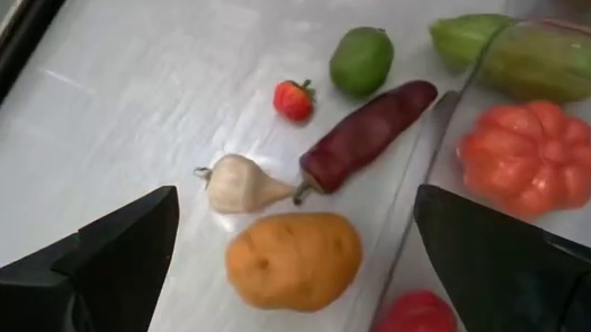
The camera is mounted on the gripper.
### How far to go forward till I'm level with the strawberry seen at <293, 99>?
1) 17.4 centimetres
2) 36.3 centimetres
1

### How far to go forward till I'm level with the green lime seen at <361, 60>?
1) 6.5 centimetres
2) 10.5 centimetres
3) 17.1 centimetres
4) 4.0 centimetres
3

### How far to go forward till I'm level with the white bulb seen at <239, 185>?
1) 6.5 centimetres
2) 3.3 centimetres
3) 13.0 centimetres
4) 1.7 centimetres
3

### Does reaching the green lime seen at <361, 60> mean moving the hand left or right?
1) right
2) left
1

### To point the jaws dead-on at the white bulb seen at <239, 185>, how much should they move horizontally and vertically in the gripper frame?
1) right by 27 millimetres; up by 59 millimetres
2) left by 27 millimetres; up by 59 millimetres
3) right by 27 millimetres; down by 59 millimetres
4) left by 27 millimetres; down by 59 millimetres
4

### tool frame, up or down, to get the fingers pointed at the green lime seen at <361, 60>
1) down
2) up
2

